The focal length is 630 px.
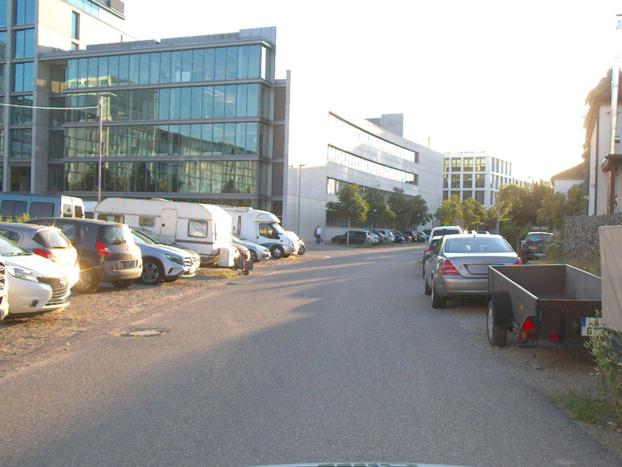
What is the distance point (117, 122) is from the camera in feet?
214

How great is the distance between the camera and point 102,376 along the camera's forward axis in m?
6.83

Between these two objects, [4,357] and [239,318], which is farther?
[239,318]

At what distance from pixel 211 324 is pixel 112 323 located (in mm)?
1597

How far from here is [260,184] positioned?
61.2m

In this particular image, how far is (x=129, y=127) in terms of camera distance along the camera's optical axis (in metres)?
64.8

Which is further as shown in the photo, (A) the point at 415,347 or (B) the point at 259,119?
(B) the point at 259,119

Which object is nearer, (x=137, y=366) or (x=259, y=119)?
(x=137, y=366)

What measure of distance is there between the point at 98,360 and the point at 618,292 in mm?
5864

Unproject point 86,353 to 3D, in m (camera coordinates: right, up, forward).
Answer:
(-2.86, -1.46, 8.11)

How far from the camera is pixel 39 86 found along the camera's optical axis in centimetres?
6910

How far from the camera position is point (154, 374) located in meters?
6.97

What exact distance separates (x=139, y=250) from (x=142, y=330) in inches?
241

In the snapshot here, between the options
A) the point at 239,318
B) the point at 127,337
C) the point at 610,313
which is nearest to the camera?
the point at 610,313

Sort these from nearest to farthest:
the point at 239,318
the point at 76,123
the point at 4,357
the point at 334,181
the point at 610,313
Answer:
the point at 610,313
the point at 4,357
the point at 239,318
the point at 76,123
the point at 334,181

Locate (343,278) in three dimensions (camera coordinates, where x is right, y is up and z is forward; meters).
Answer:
(1.13, -1.47, 21.52)

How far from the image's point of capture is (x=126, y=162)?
212 feet

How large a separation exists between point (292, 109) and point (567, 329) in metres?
52.7

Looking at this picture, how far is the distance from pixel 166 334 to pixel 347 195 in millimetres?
49158

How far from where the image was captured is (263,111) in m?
61.0

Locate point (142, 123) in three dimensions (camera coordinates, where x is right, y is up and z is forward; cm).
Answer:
(-1691, 1049, 6373)

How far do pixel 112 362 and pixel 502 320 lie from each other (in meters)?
4.98

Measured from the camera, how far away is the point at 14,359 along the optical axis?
25.2 feet
